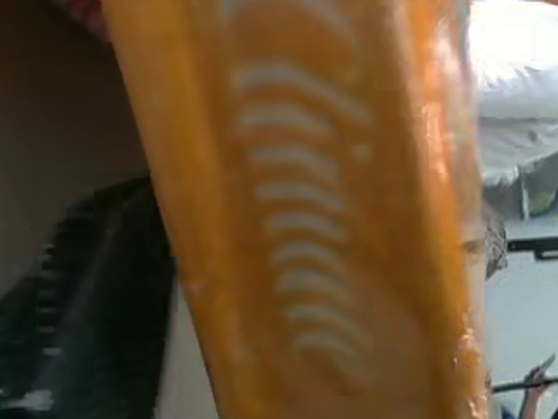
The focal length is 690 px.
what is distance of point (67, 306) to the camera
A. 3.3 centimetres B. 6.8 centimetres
B.
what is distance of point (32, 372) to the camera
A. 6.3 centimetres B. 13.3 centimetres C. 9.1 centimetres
A.
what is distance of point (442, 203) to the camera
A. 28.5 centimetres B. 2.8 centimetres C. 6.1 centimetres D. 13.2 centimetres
C.
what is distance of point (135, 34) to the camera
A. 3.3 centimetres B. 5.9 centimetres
B.
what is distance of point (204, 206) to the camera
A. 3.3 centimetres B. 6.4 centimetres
B.
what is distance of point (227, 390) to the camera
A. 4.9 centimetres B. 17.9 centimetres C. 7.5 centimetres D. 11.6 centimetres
C.
